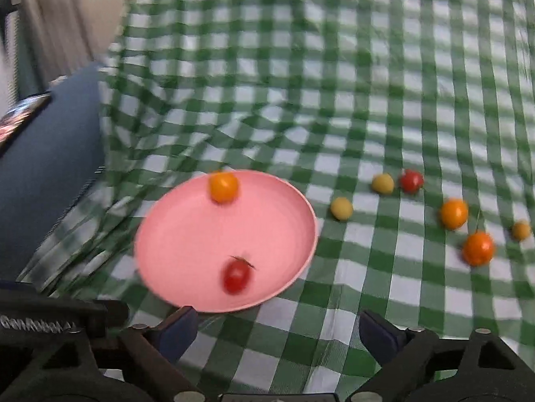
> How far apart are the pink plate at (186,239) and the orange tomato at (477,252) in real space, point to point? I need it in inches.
12.9
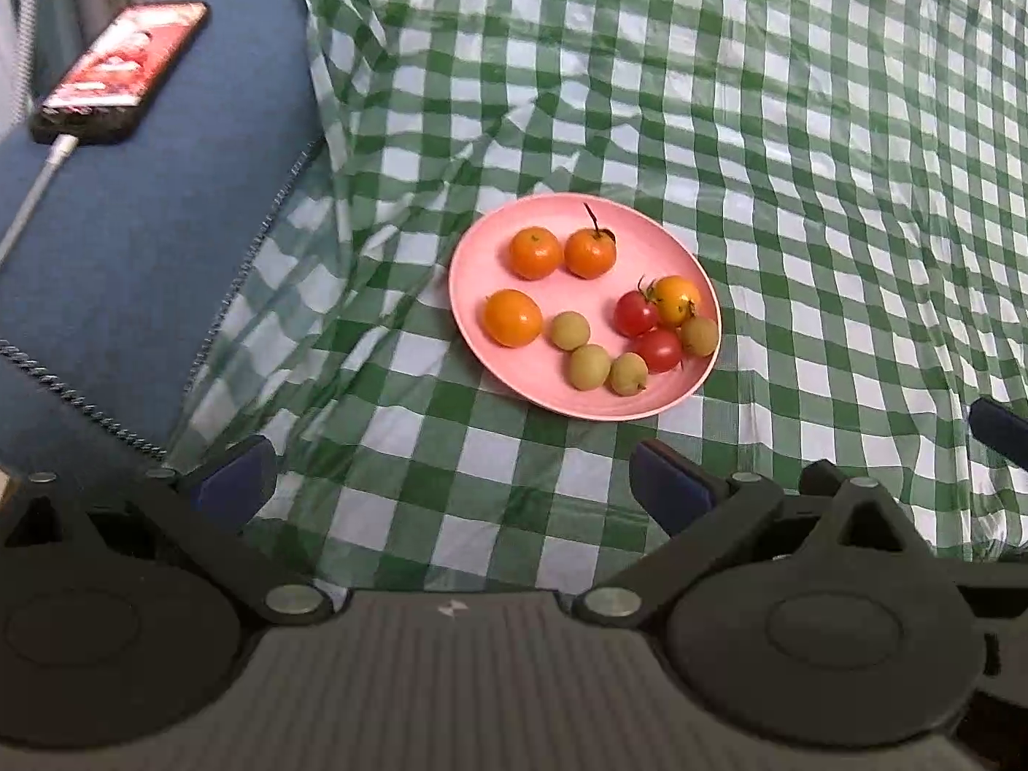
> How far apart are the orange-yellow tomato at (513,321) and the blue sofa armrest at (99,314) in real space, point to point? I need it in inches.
9.6
